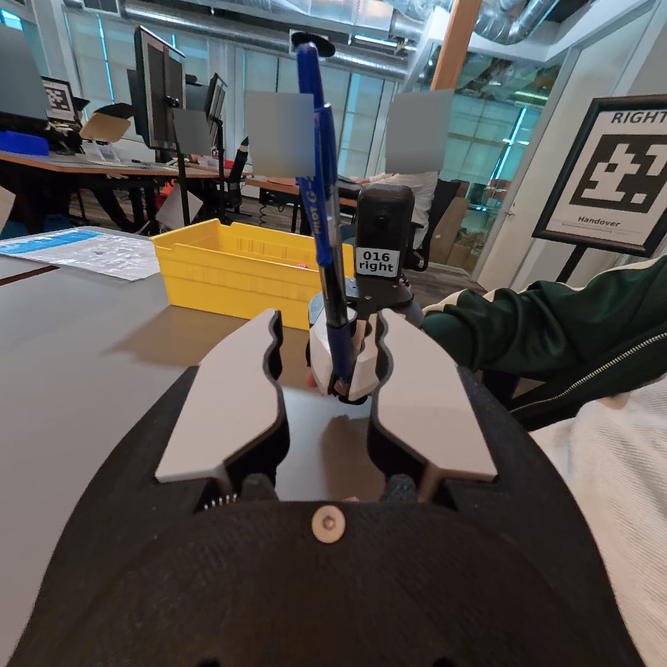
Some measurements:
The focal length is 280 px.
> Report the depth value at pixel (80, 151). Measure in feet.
7.3 ft
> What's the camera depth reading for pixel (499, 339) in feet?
1.2 ft
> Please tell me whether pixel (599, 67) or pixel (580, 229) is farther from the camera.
pixel (599, 67)
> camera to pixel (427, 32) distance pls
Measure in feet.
10.9 ft
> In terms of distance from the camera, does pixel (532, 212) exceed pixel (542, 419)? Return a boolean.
true
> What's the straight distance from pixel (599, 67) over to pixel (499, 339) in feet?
12.4 ft
